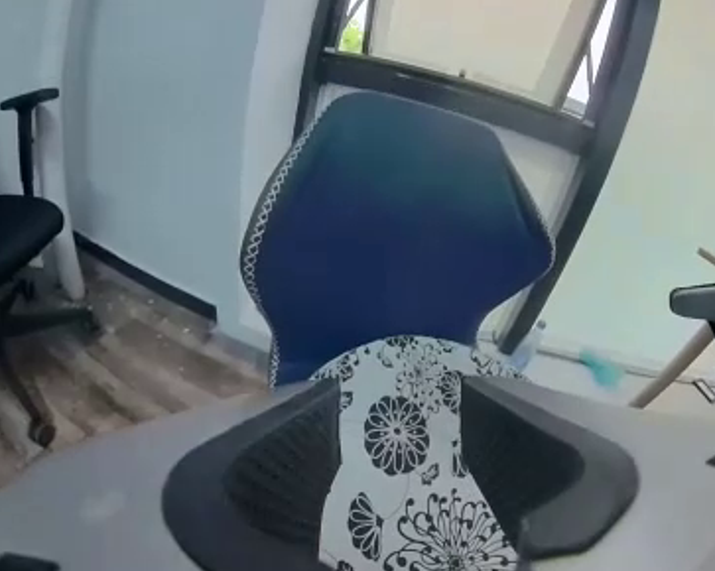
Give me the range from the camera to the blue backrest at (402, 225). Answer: About 369 millimeters.
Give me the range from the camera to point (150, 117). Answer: About 672 millimeters.
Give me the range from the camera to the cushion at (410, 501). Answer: About 288 millimeters.
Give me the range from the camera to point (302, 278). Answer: About 356 millimeters.
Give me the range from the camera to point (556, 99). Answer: About 783 millimeters.
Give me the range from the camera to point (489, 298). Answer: About 468 millimeters.
